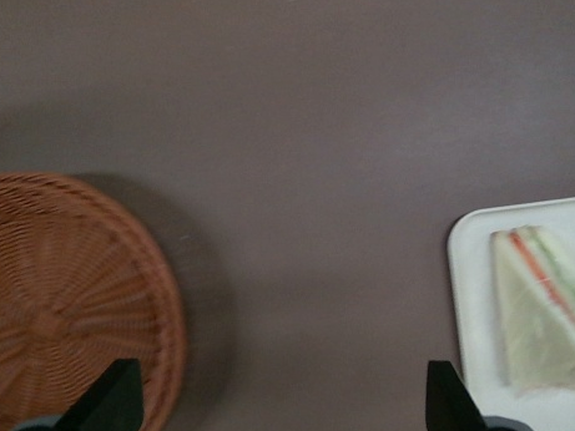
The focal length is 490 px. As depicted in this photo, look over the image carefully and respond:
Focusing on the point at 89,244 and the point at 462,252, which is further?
the point at 89,244

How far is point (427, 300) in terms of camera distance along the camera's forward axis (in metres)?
0.449

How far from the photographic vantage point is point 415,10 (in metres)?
0.442

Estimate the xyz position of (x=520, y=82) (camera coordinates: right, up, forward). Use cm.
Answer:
(21.6, 12.3, 43.0)

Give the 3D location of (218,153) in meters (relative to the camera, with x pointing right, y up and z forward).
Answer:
(-0.065, 0.060, 0.472)

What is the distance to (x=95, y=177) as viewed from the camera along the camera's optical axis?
1.608 feet

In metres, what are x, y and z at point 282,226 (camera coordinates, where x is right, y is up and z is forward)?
(-0.004, -0.010, 0.466)

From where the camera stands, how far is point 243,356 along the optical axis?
1.561 ft

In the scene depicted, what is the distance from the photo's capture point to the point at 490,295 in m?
0.437

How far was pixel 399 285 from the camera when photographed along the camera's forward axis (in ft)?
1.484

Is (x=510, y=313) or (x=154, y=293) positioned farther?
(x=154, y=293)

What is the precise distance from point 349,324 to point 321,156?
0.163 m

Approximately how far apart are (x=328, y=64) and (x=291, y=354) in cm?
28.0

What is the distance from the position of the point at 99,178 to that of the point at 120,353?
171 mm

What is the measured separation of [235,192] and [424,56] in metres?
0.220

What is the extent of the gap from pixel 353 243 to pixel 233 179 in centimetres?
13.0

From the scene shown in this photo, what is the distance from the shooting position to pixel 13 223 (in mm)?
490

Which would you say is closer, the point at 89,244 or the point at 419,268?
the point at 419,268

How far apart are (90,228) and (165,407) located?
0.183 meters

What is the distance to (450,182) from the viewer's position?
0.442 metres

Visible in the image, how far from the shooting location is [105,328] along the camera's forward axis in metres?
0.479
